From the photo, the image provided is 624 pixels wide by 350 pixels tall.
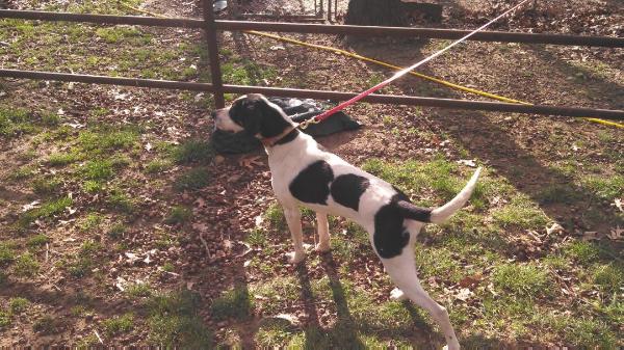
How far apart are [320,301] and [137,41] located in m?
6.86

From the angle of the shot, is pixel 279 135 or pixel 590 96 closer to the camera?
pixel 279 135

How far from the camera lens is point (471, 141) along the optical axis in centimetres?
602

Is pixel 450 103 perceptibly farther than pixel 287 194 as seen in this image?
Yes

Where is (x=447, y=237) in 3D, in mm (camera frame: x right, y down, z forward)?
(1298, 597, 4562)

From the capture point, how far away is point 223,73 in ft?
24.9

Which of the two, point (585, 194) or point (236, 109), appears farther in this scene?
point (585, 194)

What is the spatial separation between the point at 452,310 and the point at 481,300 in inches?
10.9

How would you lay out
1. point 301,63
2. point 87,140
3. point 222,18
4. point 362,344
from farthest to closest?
point 222,18 → point 301,63 → point 87,140 → point 362,344

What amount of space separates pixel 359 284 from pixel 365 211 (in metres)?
1.07

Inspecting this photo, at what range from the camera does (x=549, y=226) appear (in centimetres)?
465

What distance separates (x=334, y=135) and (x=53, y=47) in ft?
18.9

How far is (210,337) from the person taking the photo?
373 cm

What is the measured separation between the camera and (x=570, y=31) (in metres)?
8.77

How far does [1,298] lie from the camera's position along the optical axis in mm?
4082

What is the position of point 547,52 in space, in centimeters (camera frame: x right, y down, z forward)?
(402, -209, 814)

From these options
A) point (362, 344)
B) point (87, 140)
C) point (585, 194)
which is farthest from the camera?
point (87, 140)

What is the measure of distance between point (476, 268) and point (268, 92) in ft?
9.62

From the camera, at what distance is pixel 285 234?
477 cm

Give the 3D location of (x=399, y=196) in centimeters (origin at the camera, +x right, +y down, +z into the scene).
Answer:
(62, 16, 339)

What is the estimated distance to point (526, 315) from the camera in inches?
150

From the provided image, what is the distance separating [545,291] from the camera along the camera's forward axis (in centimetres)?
399

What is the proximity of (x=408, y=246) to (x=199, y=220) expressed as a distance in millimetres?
2488
